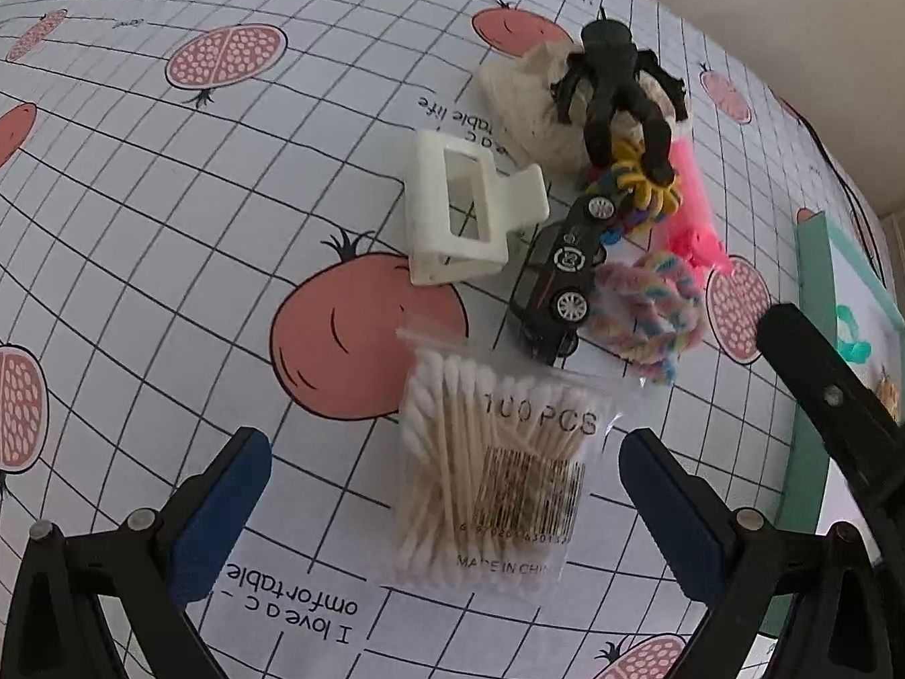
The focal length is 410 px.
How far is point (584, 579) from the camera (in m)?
0.132
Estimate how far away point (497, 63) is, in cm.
18.3
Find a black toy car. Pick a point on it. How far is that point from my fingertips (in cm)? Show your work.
Where the fingertips would meet: at (443, 421), depth: about 13.1 cm
Black toy car: at (551, 292), depth: about 13.1 cm
Forward = object depth - fingertip depth = 13.1 - 13.1 = 0.0 cm
Right of the fingertips: about 3.5 cm
Down from the fingertips: about -4.1 cm
Straight-line distance = sqrt(forward^2 + right^2 + down^2) = sqrt(0.0^2 + 3.5^2 + (-4.1)^2) = 5.4 cm
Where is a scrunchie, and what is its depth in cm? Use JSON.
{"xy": [664, 320], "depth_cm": 14.2}
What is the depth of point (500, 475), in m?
0.110
